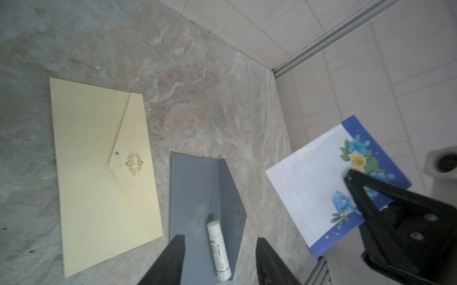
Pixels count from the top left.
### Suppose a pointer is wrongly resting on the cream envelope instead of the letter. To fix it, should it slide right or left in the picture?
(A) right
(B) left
A

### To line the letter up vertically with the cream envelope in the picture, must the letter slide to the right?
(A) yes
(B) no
B

